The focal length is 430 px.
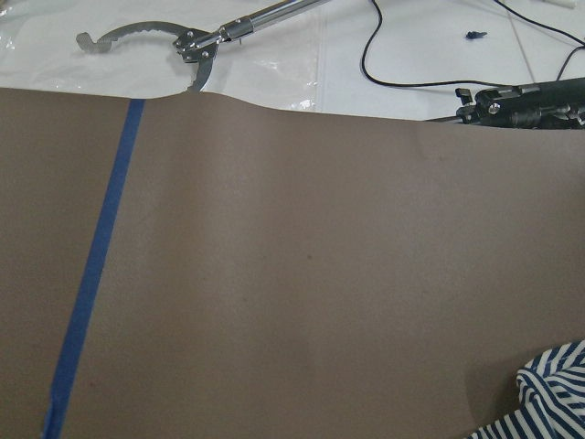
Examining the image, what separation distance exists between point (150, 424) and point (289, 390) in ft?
0.22

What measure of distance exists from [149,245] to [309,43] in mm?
354

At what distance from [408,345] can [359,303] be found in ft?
0.11

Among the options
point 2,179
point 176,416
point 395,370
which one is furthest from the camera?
point 2,179

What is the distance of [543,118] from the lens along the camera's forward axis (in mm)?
427

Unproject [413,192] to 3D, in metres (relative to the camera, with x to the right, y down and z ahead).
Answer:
(0.080, -0.020, 0.284)

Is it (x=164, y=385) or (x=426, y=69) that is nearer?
(x=164, y=385)

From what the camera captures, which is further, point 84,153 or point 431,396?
point 84,153

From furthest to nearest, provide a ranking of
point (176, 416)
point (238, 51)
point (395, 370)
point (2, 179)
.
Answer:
point (238, 51) → point (2, 179) → point (395, 370) → point (176, 416)

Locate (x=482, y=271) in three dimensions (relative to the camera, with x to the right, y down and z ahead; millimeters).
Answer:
(116, 30, 261)

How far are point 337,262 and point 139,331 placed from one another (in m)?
0.12

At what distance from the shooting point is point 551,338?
9.64 inches

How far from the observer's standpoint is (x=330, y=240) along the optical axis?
0.26m

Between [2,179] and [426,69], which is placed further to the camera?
[426,69]

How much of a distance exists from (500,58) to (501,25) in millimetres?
67

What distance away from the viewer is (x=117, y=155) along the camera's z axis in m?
0.27

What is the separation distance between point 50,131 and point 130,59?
0.21 m

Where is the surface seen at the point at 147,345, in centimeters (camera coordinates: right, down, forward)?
(-7.5, 6.4, 22.0)

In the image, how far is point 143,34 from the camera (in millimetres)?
472

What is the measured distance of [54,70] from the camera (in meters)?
0.43

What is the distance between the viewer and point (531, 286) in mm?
259

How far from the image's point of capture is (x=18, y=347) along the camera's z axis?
0.21 metres

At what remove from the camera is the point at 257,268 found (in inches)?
9.71
